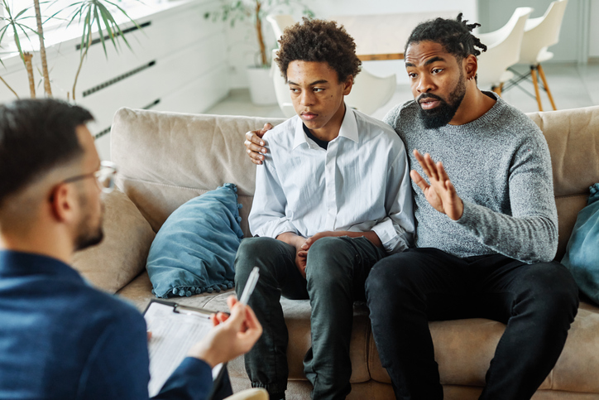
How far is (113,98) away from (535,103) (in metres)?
3.41

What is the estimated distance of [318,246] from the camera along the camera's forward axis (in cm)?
152

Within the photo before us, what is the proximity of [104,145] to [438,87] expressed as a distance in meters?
2.68

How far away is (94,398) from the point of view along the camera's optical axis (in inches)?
27.6

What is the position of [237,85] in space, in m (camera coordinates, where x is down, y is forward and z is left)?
(-1.25, 6.11, 0.69)

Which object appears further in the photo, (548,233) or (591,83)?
(591,83)

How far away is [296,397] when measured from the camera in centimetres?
160

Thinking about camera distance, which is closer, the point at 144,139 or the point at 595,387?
the point at 595,387

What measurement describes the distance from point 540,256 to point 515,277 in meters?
0.09

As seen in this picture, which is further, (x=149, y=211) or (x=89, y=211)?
(x=149, y=211)

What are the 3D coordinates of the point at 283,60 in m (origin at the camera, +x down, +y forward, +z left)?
(-0.41, 1.66, 0.05)

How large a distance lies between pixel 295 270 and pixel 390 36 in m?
2.42

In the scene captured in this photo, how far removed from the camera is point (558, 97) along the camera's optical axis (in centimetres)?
483

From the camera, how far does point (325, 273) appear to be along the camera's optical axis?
4.74 feet

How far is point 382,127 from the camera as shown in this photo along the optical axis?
5.57 feet

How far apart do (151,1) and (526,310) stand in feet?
15.0

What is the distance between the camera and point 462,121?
5.28ft

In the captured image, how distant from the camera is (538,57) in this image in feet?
13.3

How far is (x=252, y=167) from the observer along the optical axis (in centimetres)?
200

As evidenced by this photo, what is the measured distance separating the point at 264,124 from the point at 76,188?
1295 mm

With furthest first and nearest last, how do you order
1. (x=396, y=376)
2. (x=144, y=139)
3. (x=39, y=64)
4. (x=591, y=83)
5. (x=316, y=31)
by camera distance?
(x=591, y=83) → (x=39, y=64) → (x=144, y=139) → (x=316, y=31) → (x=396, y=376)

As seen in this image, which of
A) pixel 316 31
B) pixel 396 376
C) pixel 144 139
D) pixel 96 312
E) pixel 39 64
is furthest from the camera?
pixel 39 64

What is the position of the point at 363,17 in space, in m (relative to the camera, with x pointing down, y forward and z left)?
(-1.34, 4.09, -0.47)
